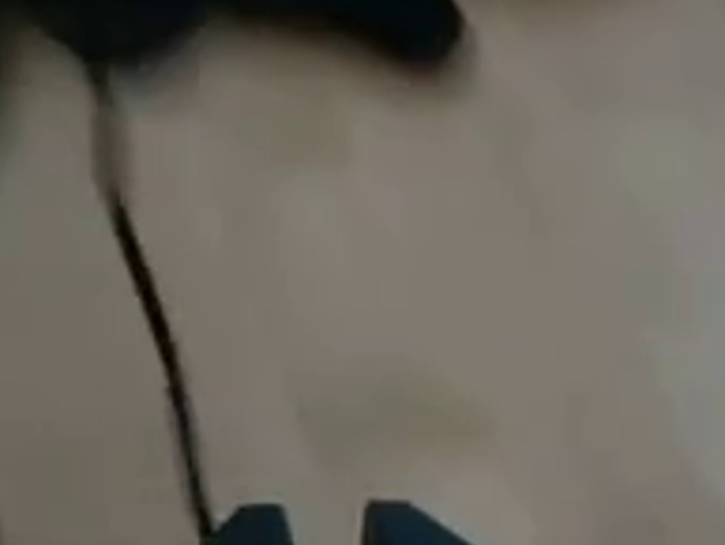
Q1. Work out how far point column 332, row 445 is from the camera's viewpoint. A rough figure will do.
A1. 28 centimetres

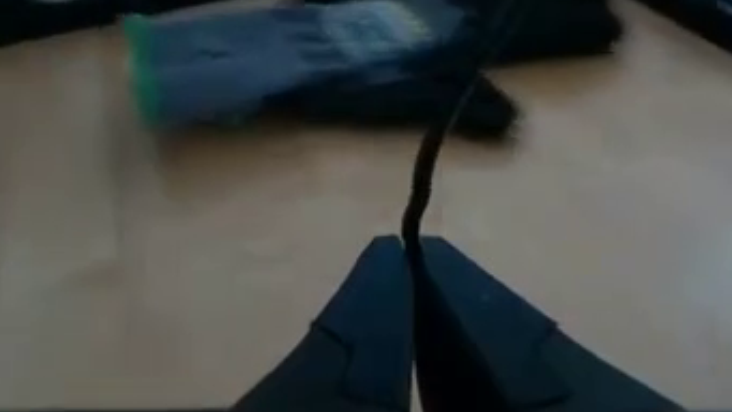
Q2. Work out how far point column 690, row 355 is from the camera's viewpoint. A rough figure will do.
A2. 21 centimetres

